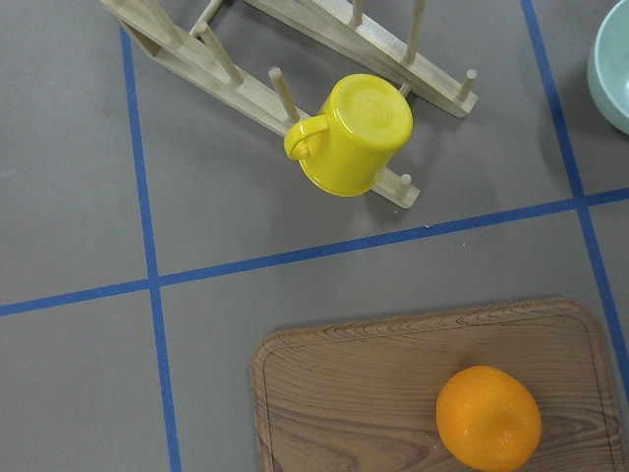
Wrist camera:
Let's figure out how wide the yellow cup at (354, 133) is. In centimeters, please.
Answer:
6.5 centimeters
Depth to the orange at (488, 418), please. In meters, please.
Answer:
0.327 meters
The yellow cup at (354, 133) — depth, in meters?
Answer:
0.318 meters
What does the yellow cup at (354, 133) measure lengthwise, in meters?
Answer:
0.096 meters
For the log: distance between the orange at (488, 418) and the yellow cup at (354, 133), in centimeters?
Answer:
22.5 centimeters
